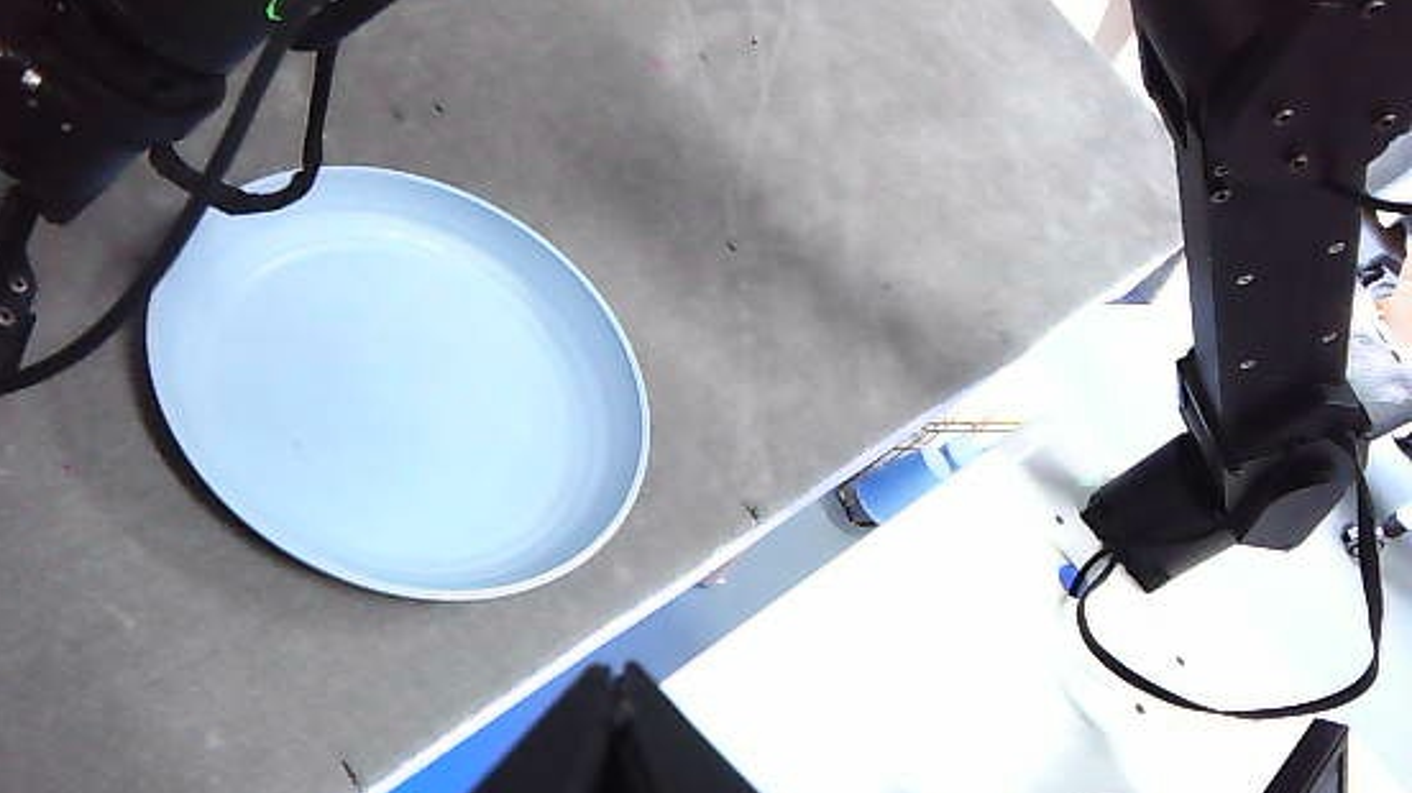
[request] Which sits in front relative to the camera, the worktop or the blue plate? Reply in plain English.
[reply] The blue plate, it seems.
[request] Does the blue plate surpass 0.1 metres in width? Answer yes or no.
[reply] yes
